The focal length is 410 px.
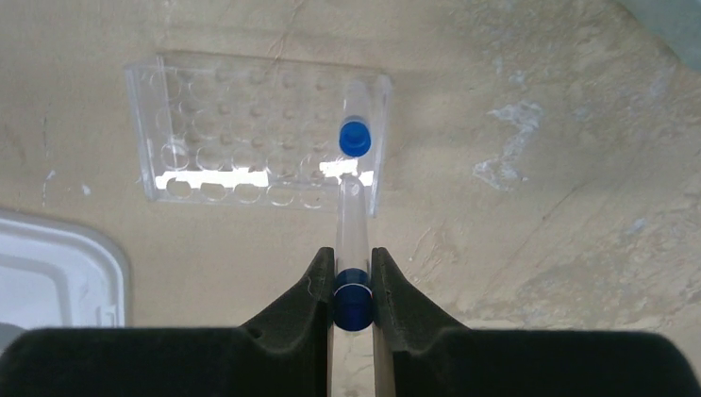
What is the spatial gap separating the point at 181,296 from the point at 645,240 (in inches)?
13.65

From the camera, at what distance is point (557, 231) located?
0.933ft

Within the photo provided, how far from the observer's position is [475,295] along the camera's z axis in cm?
31.2

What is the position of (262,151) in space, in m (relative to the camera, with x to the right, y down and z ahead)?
(-0.054, -0.029, 0.258)

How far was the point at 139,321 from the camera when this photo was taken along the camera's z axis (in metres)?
0.323

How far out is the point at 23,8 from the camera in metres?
0.221

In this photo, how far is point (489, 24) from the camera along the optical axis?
0.223 m

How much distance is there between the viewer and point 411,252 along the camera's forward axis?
0.961ft

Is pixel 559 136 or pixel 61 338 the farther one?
pixel 559 136

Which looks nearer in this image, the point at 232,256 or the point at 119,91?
the point at 119,91

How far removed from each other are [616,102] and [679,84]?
1.41 inches

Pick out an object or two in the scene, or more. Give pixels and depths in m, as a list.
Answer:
- tabletop (563, 218): 0.279 m
- tube rack (253, 133): 0.252 m
- blue-capped tube (352, 230): 0.145 m

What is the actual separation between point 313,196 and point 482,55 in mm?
133

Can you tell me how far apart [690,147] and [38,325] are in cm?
47.5

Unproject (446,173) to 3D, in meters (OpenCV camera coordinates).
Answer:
(0.062, -0.016, 0.264)

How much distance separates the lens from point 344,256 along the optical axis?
0.133 metres

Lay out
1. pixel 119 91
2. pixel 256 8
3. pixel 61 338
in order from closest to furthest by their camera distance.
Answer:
pixel 61 338
pixel 256 8
pixel 119 91

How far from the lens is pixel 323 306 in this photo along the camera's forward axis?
0.091m
